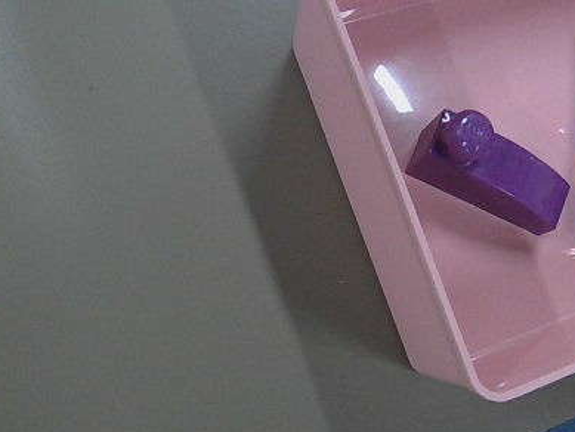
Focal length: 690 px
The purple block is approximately 0.043 m in width.
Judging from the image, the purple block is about 0.096 m long.
